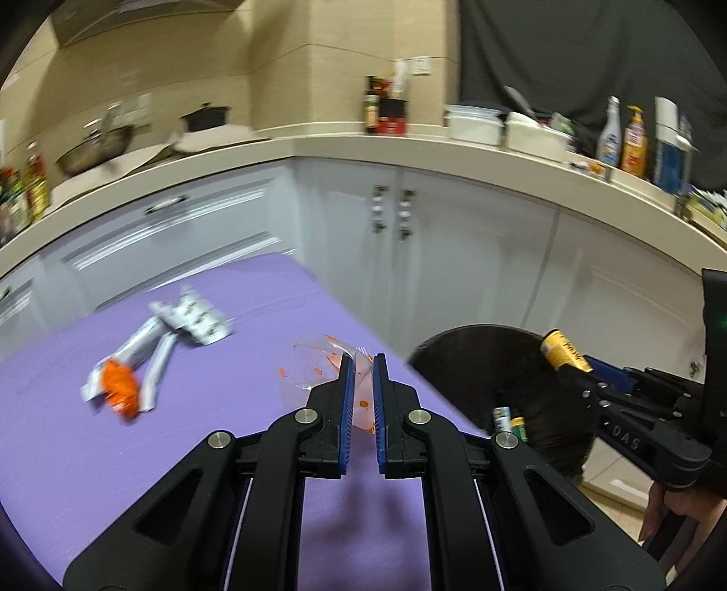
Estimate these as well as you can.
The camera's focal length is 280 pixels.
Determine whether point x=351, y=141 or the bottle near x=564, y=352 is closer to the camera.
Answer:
bottle near x=564, y=352
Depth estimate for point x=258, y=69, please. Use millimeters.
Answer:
903
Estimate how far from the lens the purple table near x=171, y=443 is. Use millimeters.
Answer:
166
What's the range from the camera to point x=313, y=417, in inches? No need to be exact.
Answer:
3
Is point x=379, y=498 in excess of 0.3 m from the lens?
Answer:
no
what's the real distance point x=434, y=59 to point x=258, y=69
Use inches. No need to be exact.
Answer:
31
